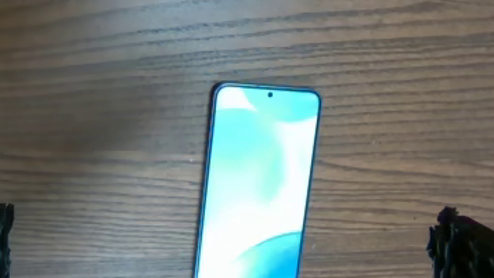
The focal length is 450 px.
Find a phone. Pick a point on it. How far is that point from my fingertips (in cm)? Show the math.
Where the fingertips would meet: pixel (222, 234), depth ≈ 9.5 cm
Phone: pixel (263, 116), depth ≈ 29.7 cm
Forward = object depth − fingertip depth = 29.7 − 9.5 = 20.2 cm
Right of the fingertips ≈ 2.5 cm
Down from the fingertips ≈ -0.7 cm
Total distance = √(forward² + right² + down²) = √(20.2² + 2.5² + (-0.7)²) = 20.4 cm
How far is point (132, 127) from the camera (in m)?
0.285
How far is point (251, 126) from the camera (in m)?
0.297
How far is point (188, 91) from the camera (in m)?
0.291
